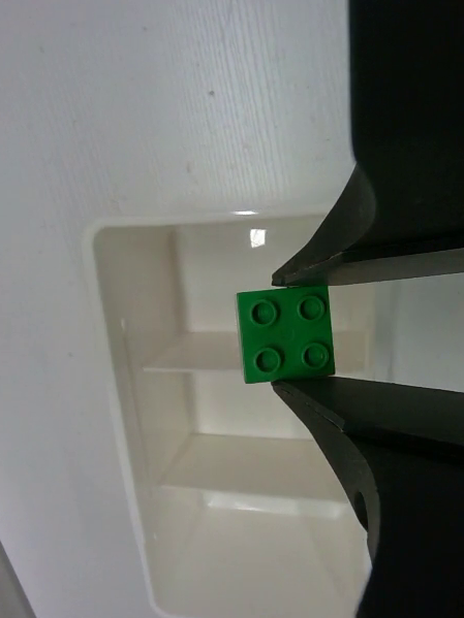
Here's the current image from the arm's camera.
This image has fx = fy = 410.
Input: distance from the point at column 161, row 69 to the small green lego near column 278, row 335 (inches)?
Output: 8.1 in
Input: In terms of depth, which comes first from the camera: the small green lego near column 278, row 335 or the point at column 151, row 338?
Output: the small green lego near column 278, row 335
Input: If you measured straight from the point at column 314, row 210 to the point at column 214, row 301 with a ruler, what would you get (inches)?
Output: 3.6 in
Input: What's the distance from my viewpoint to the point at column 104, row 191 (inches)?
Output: 11.2 in
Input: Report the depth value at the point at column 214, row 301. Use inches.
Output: 11.4 in
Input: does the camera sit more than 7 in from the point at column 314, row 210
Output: yes
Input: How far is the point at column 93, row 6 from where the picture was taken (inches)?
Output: 10.0 in
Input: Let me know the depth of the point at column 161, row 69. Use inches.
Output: 10.1 in
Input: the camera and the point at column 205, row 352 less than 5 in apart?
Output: no
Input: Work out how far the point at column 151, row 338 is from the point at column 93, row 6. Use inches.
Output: 8.2 in
